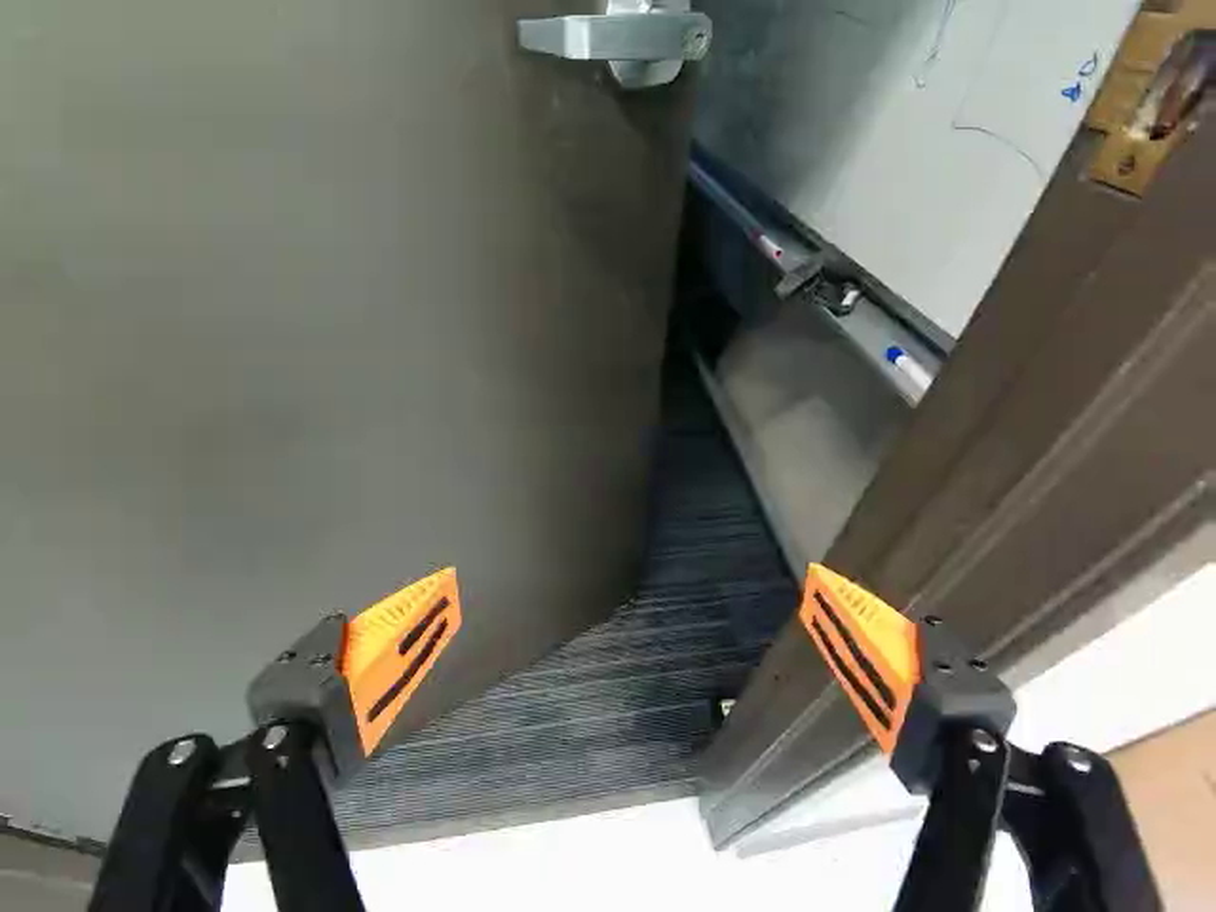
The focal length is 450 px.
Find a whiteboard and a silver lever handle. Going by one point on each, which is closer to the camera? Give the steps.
Whiteboard: at (909, 124), depth ≈ 65.2 cm
Silver lever handle: at (643, 38), depth ≈ 31.6 cm
Depths: 31.6 < 65.2
Closer to the camera: silver lever handle
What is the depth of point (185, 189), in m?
0.285
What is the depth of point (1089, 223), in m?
0.180
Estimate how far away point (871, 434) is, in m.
0.970
